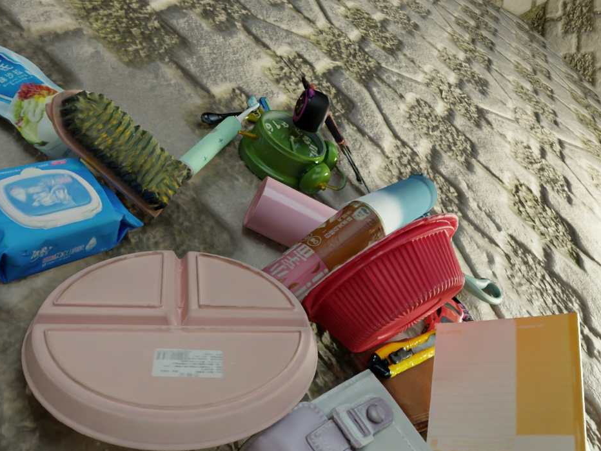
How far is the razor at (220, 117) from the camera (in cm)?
84.8
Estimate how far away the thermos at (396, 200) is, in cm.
84.8
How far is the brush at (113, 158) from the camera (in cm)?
58.8
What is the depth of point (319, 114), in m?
0.894
